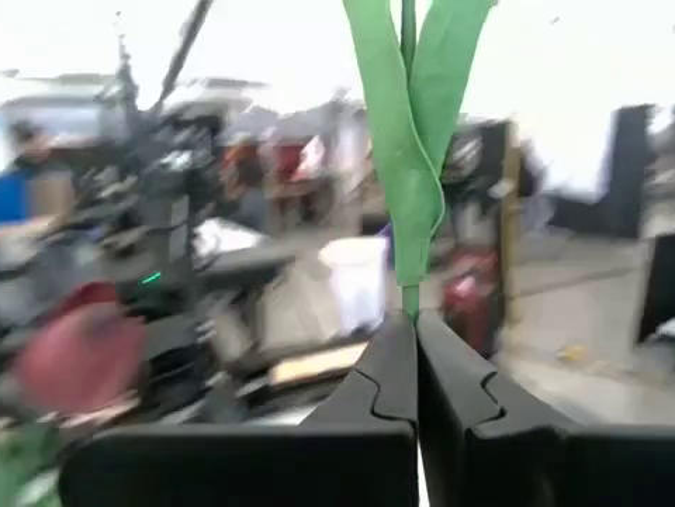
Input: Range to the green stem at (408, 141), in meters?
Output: 0.098 meters
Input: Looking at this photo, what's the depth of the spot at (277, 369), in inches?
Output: 32.5 inches
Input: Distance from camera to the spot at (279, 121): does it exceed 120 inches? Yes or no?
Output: yes
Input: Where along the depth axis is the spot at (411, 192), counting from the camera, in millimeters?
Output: 101 millimeters
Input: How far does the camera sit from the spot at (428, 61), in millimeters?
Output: 96 millimeters
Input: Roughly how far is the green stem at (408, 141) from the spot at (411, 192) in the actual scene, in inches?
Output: 0.4 inches
